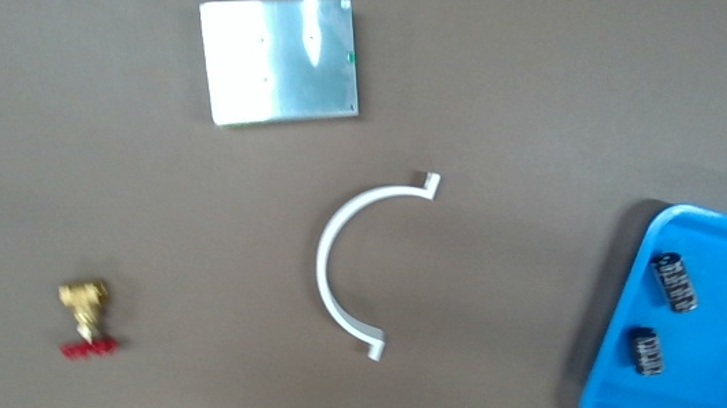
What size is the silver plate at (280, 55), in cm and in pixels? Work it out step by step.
True size ~ 12.9 cm
Opposite edges: (206, 64), (353, 54)
Apparent size = sqrt((353 - 206)**2 + (64 - 54)**2) = 147 px
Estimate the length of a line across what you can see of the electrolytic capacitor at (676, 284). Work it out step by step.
True size ~ 6.8 cm
Opposite edges: (664, 254), (687, 311)
Apparent size = sqrt((687 - 664)**2 + (311 - 254)**2) = 61 px
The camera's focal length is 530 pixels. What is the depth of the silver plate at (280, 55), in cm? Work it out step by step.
Depth = focal length * true size / apparent size = 530 * 12.9 / 147 = 46.5 cm
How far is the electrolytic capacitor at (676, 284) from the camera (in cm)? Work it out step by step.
Depth = focal length * true size / apparent size = 530 * 6.8 / 61 = 59.1 cm
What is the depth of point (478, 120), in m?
0.528
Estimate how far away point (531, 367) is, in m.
0.594
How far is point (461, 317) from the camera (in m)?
0.573
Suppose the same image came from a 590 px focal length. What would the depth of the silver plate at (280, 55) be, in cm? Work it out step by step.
Depth = focal length * true size / apparent size = 590 * 12.9 / 147 = 51.8 cm
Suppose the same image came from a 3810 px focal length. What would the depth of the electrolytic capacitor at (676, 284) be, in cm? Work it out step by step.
Depth = focal length * true size / apparent size = 3810 * 6.8 / 61 = 424.7 cm
